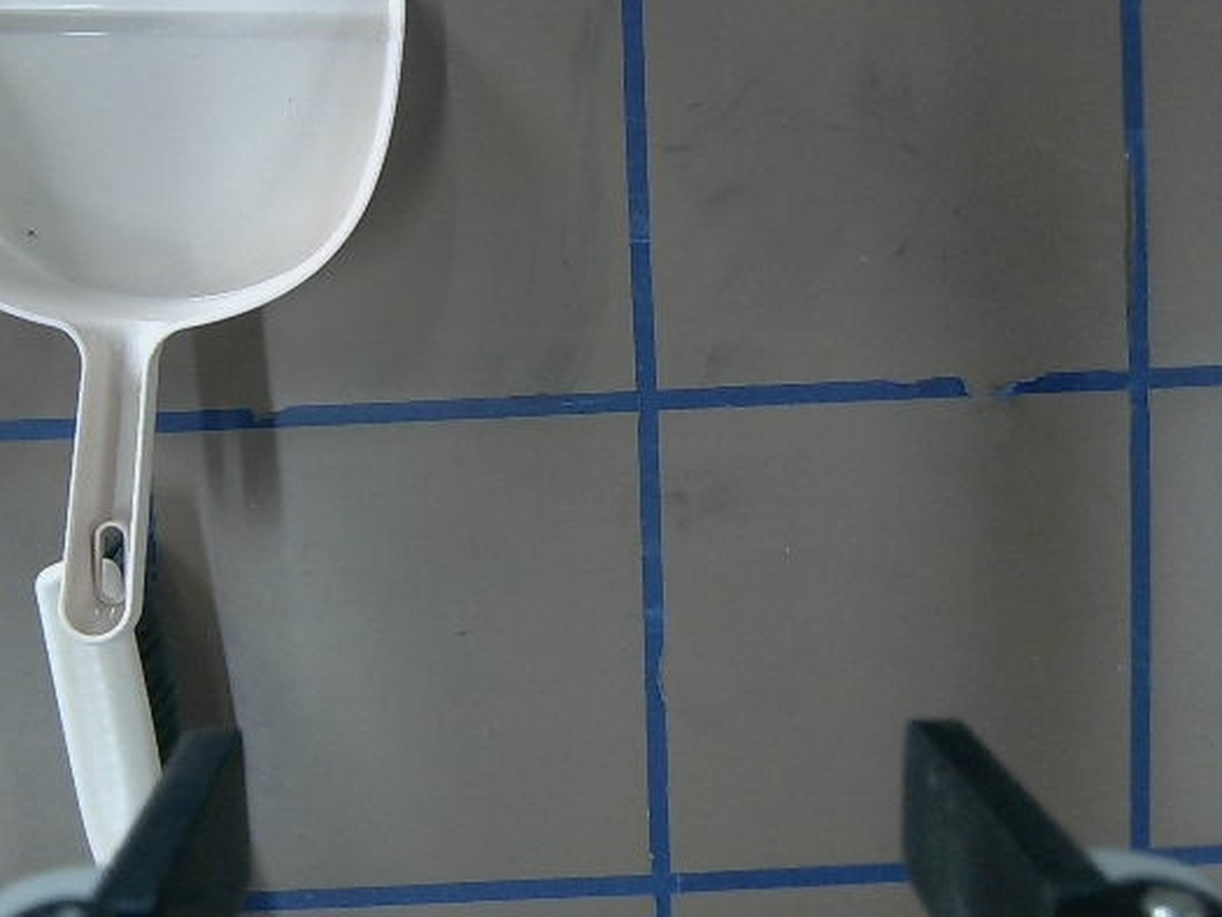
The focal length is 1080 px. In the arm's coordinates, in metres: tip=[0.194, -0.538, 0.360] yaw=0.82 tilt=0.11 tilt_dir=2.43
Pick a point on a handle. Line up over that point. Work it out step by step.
Handle: at (119, 364)
Spot straight below the gripper: (520, 488)
Offset right in the picture ≈ -0.169 m
Offset up in the picture ≈ 0.062 m
Picture right, in the arm's axes = (cos(yaw), sin(yaw)) = (cos(0.82), sin(0.82)) = (0.682, 0.731)
Picture up, in the arm's axes = (-sin(yaw), cos(yaw)) = (-0.731, 0.682)
Move = offset right × picture right + offset up × picture up = -0.169 × (0.682, 0.731) + 0.062 × (-0.731, 0.682) = (-0.161, -0.081) m
Goal = tip + move = (0.194, -0.538) + (-0.161, -0.081) = (0.033, -0.619) m
Length of the move = √((-0.161)² + (-0.081)²) = 0.180 m
Lined up before moving (within 0.02 m)? 0.180 ≥ 0.02, so no
